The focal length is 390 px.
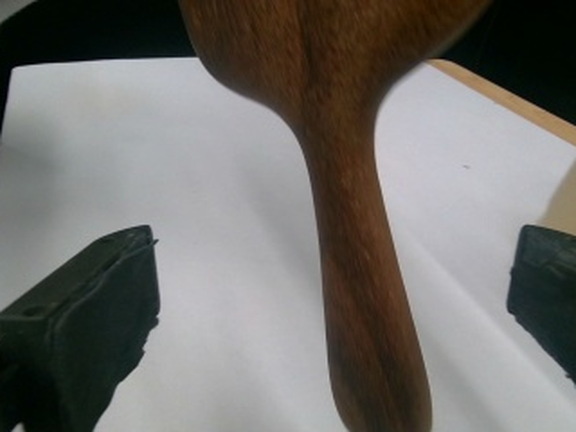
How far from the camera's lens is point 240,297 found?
0.211m

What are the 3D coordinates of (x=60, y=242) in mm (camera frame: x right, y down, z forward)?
(-133, 15, 232)

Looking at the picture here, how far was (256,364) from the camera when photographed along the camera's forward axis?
0.183 m

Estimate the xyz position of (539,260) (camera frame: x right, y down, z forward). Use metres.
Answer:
(0.051, 0.009, 0.078)

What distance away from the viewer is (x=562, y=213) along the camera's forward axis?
20.9cm

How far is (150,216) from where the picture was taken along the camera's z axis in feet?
0.836

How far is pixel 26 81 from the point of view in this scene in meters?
0.381

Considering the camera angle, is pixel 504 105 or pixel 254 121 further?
pixel 504 105

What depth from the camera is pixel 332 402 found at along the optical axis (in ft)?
0.565

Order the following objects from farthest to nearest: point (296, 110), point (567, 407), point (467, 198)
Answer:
point (467, 198) > point (567, 407) > point (296, 110)

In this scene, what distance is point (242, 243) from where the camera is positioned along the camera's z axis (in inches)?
9.56

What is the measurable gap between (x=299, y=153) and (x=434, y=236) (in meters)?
0.130

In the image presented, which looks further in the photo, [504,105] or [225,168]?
[504,105]

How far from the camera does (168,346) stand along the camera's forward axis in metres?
0.187

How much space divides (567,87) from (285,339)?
1.584 meters

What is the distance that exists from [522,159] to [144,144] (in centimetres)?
33.5

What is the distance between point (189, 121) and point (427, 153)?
0.705 feet

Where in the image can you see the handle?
(360, 297)
